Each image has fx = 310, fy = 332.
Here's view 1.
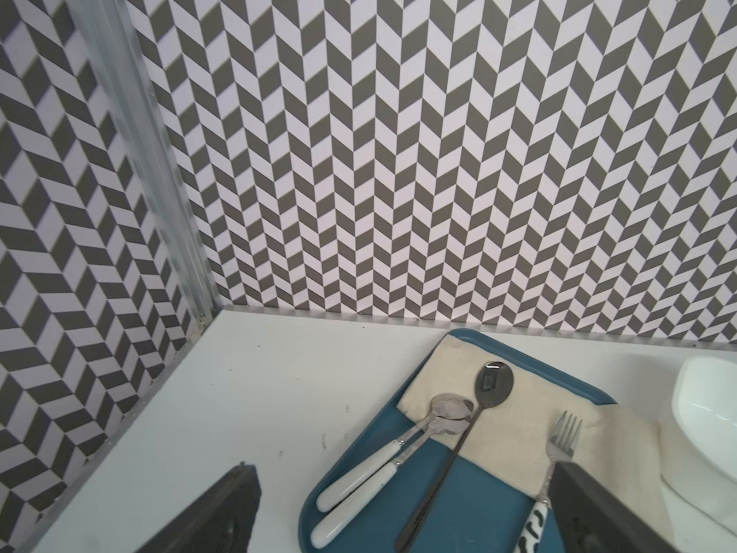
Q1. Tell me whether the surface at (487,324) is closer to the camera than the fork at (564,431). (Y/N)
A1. N

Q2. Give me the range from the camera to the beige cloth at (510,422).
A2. around 30.5 cm

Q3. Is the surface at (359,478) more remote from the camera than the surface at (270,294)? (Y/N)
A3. N

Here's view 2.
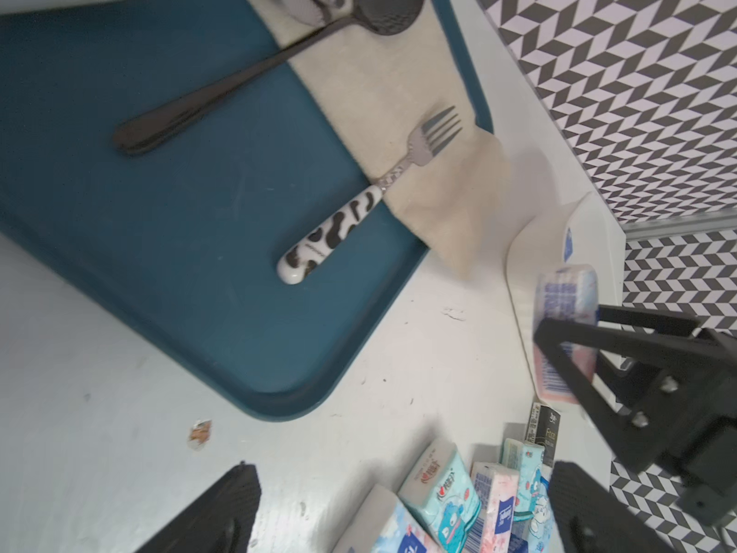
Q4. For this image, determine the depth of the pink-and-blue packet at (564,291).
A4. around 18.7 cm

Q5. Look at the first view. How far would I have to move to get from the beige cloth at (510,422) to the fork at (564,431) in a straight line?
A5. around 5.2 cm

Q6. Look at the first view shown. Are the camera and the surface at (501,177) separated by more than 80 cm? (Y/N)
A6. N

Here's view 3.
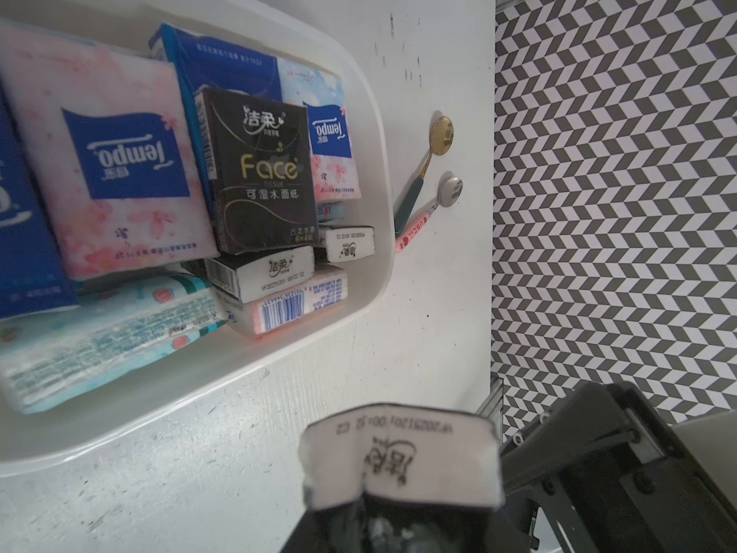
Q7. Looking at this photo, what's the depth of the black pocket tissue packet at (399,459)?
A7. around 6.7 cm

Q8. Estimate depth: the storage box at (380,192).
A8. around 25.3 cm

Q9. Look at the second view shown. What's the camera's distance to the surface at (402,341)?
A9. around 24.4 cm

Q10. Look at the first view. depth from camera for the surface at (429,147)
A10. around 38.6 cm

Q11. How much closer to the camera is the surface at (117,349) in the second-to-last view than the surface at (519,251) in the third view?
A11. 51.6 cm

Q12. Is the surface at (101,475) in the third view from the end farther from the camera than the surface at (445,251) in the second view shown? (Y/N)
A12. Y

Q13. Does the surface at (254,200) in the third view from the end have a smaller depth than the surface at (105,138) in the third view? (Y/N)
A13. N

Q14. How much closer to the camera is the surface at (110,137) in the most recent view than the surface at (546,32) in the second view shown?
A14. 24.3 cm

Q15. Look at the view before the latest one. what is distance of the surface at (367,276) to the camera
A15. around 21.7 cm

